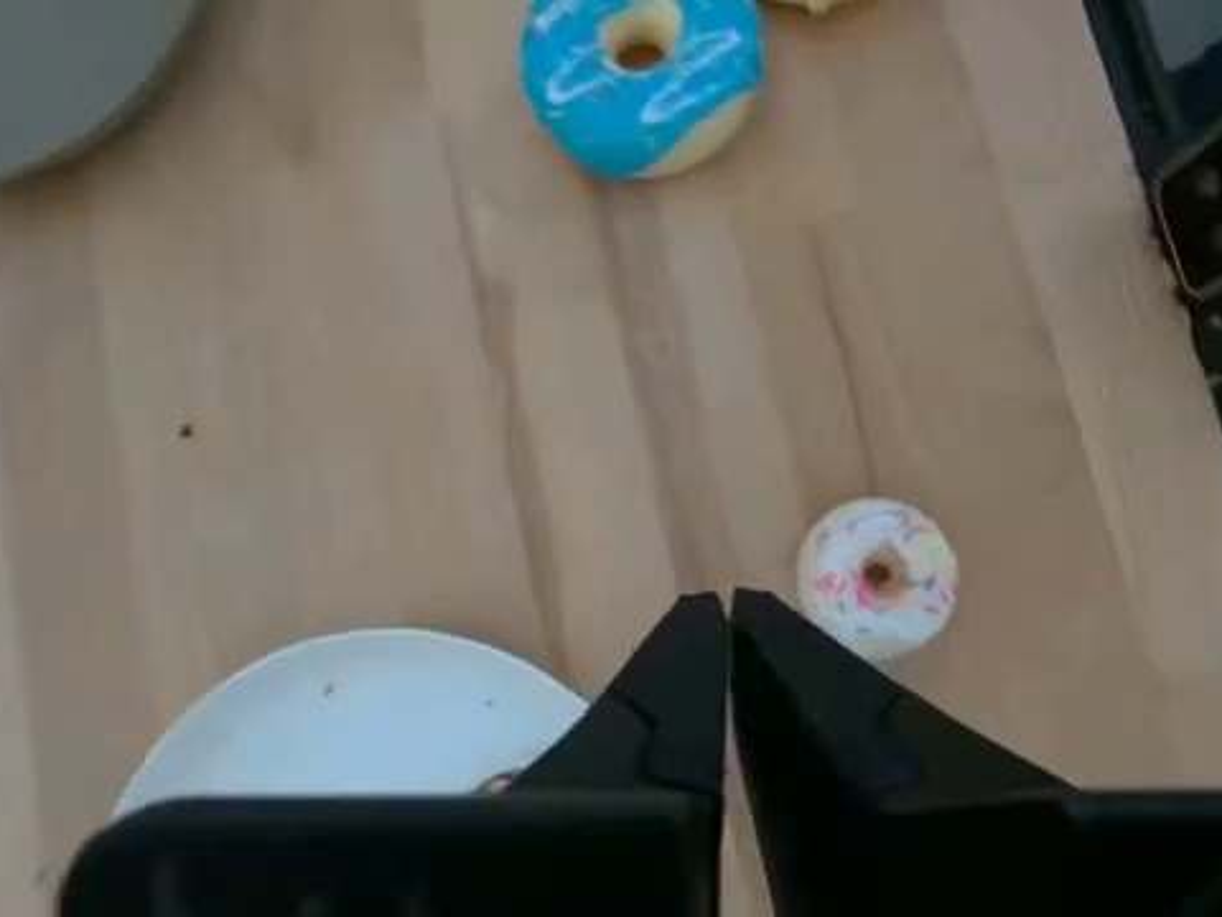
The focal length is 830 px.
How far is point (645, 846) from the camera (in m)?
0.035
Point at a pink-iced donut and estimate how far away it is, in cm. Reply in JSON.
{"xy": [874, 556], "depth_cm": 26.0}
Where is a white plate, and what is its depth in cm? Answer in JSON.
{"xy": [375, 711], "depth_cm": 26.9}
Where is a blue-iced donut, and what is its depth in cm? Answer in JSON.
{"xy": [642, 123], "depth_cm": 26.7}
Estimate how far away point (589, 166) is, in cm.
28.3
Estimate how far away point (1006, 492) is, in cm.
26.9
